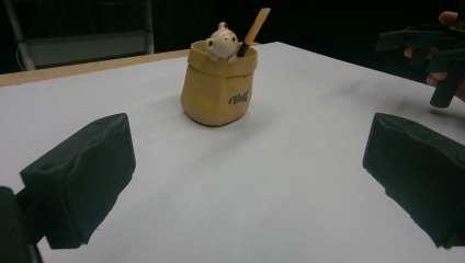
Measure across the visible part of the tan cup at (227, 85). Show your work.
True size ≈ 7.5 cm
Edges: (186, 79), (252, 90)
Apparent size = sqrt((252 - 186)^2 + (90 - 79)^2) = 67 px
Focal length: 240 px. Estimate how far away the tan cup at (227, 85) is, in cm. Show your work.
Distance from the camera = focal length * true size / apparent size = 240 * 7.5 / 67 = 26.9 cm
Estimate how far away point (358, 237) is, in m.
0.172
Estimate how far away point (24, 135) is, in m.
0.221
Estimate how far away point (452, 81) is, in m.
0.331
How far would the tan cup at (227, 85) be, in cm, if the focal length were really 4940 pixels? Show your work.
Distance from the camera = focal length * true size / apparent size = 4940 * 7.5 / 67 = 553.0 cm
